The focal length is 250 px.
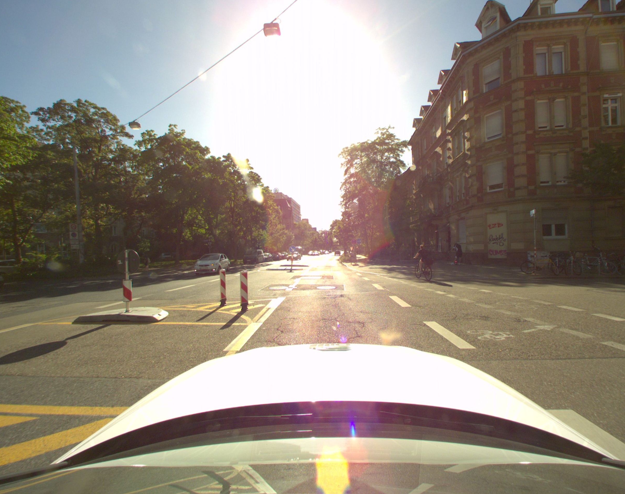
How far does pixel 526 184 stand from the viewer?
15.6m

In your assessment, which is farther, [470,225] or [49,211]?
[49,211]

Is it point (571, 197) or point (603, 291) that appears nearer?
point (603, 291)

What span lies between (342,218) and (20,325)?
36328 mm

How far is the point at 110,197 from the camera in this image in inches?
827

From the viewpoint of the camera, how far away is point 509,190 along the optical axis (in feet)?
53.3

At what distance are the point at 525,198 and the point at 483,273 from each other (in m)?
6.58

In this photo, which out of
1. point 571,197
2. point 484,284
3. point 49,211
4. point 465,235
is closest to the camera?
point 484,284

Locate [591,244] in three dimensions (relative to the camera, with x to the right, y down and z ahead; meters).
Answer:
(17.74, -0.17, 15.03)

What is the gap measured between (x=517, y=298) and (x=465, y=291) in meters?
1.62

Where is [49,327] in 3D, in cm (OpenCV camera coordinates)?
(-544, 165, 555)

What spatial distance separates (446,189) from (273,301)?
882 inches

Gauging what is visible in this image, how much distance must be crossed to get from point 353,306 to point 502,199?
53.3 ft

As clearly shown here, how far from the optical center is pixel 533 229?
1549 cm

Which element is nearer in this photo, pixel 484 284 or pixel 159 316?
pixel 159 316

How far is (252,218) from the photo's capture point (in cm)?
3445

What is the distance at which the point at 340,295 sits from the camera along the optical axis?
8.45 metres

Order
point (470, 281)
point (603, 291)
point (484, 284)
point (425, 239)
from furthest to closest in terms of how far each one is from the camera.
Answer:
1. point (425, 239)
2. point (470, 281)
3. point (484, 284)
4. point (603, 291)

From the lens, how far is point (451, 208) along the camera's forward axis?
2184 centimetres

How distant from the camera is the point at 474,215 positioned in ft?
58.9

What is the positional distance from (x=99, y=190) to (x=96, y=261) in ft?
21.7

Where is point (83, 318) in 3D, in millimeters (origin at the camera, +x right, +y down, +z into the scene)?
(-5166, 1601, 6010)

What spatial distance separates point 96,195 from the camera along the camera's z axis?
2069 centimetres
